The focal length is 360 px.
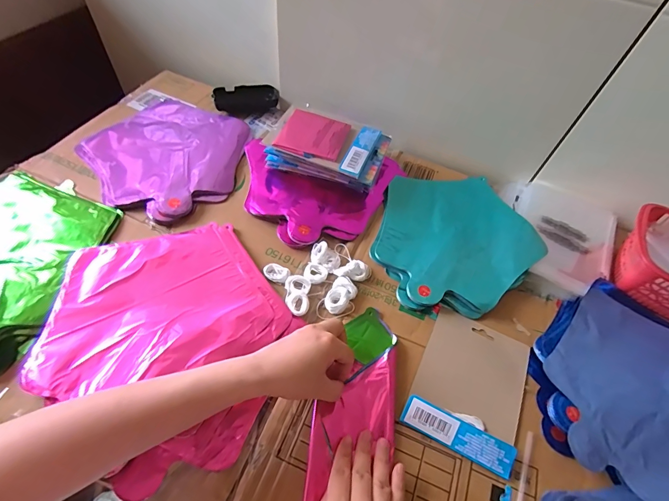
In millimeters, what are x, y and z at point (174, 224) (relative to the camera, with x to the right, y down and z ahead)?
(-217, -36, 488)

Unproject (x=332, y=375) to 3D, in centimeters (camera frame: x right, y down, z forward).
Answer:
(-0.2, 12.8, 36.9)

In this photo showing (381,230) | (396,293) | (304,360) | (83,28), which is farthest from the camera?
(83,28)

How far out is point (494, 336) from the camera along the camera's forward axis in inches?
17.30

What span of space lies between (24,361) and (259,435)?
0.835 feet

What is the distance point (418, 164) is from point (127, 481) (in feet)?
1.879

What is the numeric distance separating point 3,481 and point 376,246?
0.409 metres

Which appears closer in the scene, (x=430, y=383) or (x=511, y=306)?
(x=430, y=383)

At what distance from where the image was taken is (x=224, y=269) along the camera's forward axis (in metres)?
0.445

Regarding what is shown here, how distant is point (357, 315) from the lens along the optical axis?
437 millimetres

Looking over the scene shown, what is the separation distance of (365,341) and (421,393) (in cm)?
8.2

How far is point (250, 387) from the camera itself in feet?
0.999

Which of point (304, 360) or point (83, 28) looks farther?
point (83, 28)

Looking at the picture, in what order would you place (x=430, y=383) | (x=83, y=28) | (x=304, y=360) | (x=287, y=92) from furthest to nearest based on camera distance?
(x=83, y=28) > (x=287, y=92) > (x=430, y=383) > (x=304, y=360)

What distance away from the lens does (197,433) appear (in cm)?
35.5

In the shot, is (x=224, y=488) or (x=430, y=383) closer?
(x=224, y=488)

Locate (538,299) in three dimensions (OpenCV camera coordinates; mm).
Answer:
(274, 66, 483)

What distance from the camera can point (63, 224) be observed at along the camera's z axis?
0.465 meters

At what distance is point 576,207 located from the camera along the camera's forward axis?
58.8cm

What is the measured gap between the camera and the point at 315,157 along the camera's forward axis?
521mm

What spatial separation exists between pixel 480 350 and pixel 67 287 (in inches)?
19.06

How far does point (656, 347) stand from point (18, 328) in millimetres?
746

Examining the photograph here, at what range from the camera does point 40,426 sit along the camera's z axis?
252mm
